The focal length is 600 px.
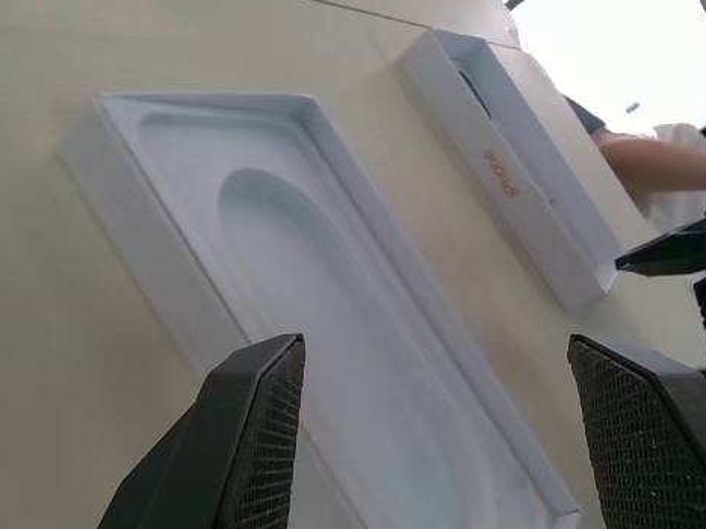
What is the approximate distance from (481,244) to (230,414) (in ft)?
0.865

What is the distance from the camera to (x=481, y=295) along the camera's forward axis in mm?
289

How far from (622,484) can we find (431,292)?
15.1 centimetres

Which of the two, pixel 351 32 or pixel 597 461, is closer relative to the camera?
pixel 597 461

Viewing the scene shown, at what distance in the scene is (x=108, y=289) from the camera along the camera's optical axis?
14.6 cm

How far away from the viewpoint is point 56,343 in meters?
0.130

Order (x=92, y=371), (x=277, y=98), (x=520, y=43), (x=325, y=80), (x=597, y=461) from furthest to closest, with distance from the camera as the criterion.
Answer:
(x=520, y=43) > (x=325, y=80) > (x=277, y=98) > (x=92, y=371) > (x=597, y=461)

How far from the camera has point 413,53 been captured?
1.184ft

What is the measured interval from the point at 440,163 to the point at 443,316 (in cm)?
13.1

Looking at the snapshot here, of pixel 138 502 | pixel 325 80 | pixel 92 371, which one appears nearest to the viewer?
pixel 138 502

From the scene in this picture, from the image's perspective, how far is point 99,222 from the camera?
15.4cm

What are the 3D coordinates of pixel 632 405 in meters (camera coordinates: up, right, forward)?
(-0.019, 0.038, 0.077)

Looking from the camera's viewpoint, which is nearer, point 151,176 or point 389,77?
point 151,176

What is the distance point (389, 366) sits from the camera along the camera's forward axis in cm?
20.4

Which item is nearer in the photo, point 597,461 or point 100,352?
point 597,461

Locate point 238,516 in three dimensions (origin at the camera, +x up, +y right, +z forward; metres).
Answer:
(-0.027, -0.012, 0.064)

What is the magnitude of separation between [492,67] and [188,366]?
1.163 ft

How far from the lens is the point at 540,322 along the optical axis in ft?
1.055

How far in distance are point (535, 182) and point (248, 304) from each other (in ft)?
1.086

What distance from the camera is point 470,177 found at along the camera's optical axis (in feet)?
1.164

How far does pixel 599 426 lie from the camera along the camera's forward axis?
8.9 cm

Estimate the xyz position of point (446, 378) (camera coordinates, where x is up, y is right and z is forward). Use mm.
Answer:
(-43, 35, 220)

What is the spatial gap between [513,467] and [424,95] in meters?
0.232
